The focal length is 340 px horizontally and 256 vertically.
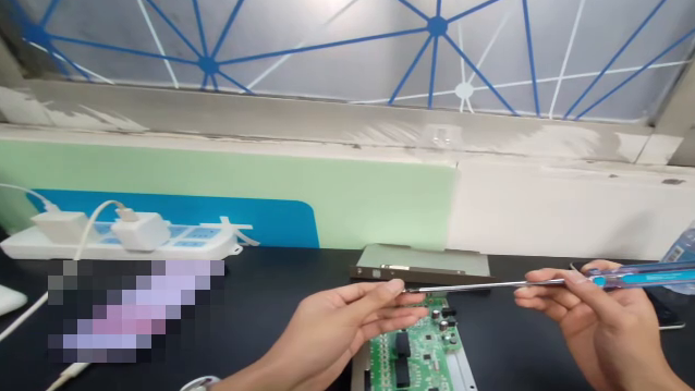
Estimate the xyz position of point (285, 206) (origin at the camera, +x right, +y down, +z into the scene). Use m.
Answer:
(-0.077, 0.023, 0.499)

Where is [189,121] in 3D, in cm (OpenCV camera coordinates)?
(-18.6, -11.8, 52.7)

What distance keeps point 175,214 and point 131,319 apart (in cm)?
20.0

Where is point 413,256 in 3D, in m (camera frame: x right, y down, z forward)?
(0.092, 0.114, 0.470)

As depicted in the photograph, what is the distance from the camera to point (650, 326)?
181 mm

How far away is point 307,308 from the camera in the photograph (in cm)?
27.2

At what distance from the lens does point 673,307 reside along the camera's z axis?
0.32m

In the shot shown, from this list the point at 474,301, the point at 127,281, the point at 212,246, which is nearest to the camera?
the point at 474,301

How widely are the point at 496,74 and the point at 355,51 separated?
170 millimetres

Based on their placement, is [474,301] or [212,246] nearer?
[474,301]

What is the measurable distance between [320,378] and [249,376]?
0.05 m

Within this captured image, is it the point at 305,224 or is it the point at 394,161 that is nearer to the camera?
the point at 394,161

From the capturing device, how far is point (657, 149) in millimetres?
420

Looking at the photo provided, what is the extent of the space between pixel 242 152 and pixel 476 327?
1.280 feet

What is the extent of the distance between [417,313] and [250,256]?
292 mm

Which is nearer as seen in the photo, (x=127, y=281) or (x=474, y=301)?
(x=474, y=301)

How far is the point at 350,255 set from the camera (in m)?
0.53

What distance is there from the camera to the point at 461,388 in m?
0.24

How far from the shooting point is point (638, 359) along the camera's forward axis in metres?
0.16

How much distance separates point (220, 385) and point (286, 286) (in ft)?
0.86

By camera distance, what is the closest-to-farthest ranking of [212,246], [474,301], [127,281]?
[474,301] → [127,281] → [212,246]

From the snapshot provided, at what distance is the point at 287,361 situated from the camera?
0.720 ft

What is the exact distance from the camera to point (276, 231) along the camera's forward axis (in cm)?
52.0
